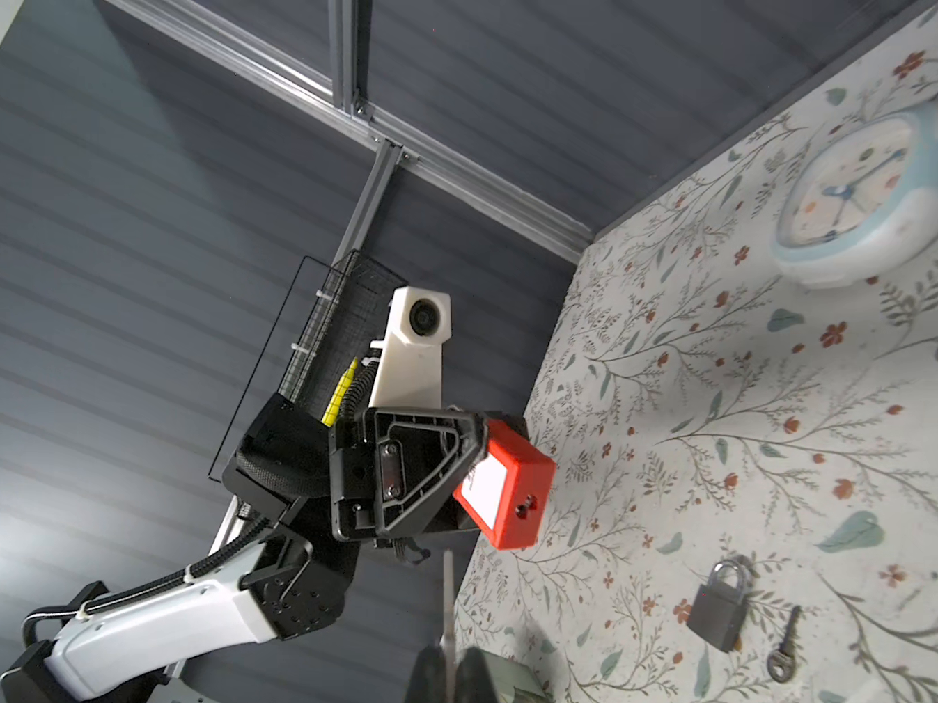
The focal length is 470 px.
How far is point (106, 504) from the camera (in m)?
0.710
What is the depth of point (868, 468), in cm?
25.4
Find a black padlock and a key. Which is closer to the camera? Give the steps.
Black padlock: pixel (721, 601), depth ~ 29.5 cm
Key: pixel (781, 665), depth ~ 25.6 cm
Compare the depths: 25.6 < 29.5
Answer: key
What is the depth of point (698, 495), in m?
0.360
